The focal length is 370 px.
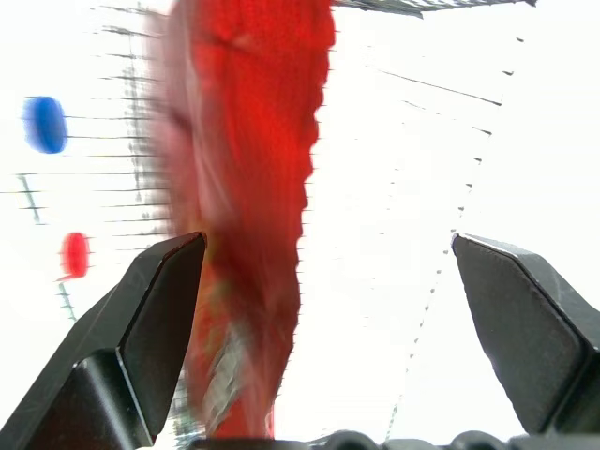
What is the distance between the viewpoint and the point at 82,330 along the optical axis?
64 millimetres

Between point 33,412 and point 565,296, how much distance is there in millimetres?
92

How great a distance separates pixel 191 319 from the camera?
0.09 metres

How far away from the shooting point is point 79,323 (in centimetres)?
6.9

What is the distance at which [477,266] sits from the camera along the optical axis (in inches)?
3.68

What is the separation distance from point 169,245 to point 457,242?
0.08 metres

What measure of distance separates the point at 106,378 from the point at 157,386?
14 mm

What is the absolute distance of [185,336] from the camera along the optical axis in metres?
0.09

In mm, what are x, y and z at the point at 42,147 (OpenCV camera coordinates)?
(-133, -41, 190)

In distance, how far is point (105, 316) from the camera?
6.5 cm

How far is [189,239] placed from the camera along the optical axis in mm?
95

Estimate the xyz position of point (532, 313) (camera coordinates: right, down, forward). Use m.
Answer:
(0.046, 0.017, 0.071)

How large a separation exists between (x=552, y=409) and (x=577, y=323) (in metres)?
0.02

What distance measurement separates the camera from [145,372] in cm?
6.7

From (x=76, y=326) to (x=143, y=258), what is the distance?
0.063 feet

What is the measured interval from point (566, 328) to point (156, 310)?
0.07 metres

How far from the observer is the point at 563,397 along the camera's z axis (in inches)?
2.53

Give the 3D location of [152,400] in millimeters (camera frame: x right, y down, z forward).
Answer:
(-28, 34, 71)
